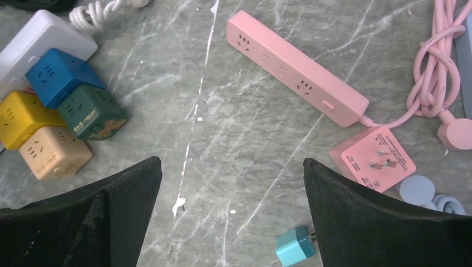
For an observer opposite the camera and looking at it, does the beige plug cube @ x=56, y=154 appear to the right of the teal plug?
Answer:
Yes
If a spotlight sweeping sideways lit the teal plug first and then the yellow cube @ x=25, y=116, which way was it moving, left or right?
Answer:
Left
In the picture, is moving to the yellow cube @ x=25, y=116 from the centre a move away from or towards the left edge?
Answer:
Towards
Reading the camera's view from left to right, is the gripper reached after the beige plug cube @ x=56, y=154?
Answer:
Yes
